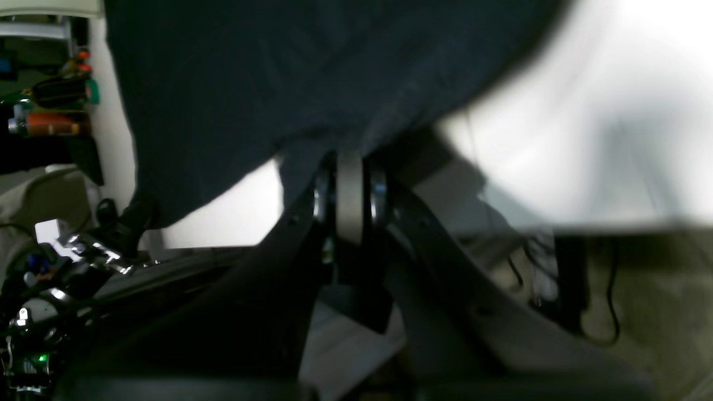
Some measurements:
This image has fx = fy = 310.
**Question:** Give an estimate of the distance between the point at (690, 327) and the point at (613, 262). (Unit: inches) Leave out the unit.
**Answer:** 7.0

**Question:** The point at (673, 345) — depth, in inches? Leave out the unit.
**Answer:** 25.4

**Question:** What is the depth value of the point at (679, 340), in inches? Leave out the unit.
**Answer:** 25.1

**Question:** What distance is the point at (611, 269) from the camera at, in inches? Leave out the unit.
**Answer:** 27.7

**Question:** Tell me how far it is between the point at (677, 355) and the point at (679, 340). (Unit: inches) Leave out the unit.
**Answer:** 1.4

**Question:** Estimate depth: the point at (677, 355). (Unit: inches) Leave out the unit.
**Answer:** 25.3

**Question:** Compare the depth of the point at (690, 327) and the point at (14, 209). Which is farther?
**Answer:** point at (14, 209)

